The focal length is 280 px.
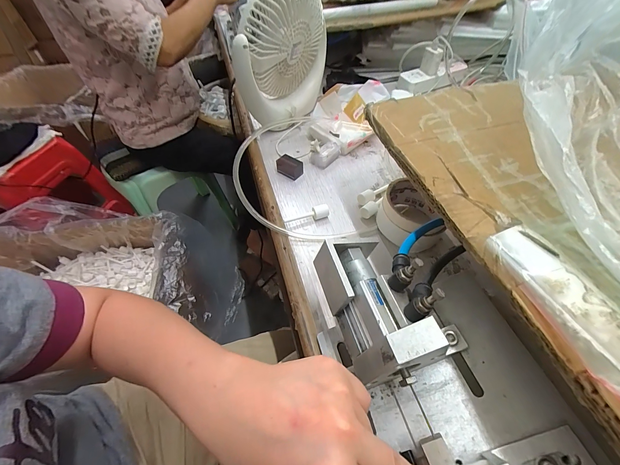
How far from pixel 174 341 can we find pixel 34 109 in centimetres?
148.3

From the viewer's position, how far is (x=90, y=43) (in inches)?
24.63

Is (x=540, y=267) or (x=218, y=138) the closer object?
(x=540, y=267)

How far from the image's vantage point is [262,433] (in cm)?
14.6

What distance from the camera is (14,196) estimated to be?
2.934ft

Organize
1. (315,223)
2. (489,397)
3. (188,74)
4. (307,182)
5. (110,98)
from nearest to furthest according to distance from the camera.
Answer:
1. (489,397)
2. (315,223)
3. (307,182)
4. (110,98)
5. (188,74)

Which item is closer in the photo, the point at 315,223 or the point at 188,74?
the point at 315,223

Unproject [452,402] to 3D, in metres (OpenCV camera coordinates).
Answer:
(0.112, 0.134, 0.219)

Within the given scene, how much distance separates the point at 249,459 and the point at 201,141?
91.0 centimetres

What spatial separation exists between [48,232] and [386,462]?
94.0 cm

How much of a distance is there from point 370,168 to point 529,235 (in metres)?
0.312

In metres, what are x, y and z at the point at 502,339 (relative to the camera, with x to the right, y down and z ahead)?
(0.158, 0.088, 0.228)

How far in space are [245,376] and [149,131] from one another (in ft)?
2.738

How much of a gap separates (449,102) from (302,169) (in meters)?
0.226

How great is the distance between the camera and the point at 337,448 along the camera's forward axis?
13.3cm

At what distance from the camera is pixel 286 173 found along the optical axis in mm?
461

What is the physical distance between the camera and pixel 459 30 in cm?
65.5

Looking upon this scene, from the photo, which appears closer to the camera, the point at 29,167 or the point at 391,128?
the point at 391,128

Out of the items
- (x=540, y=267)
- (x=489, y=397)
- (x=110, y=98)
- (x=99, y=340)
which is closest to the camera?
(x=540, y=267)

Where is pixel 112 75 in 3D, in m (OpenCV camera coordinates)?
(-0.491, -0.391, 0.690)

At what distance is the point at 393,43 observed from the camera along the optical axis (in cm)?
71.8

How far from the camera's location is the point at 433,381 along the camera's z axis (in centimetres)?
23.0

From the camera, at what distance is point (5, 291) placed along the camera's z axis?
20.3cm
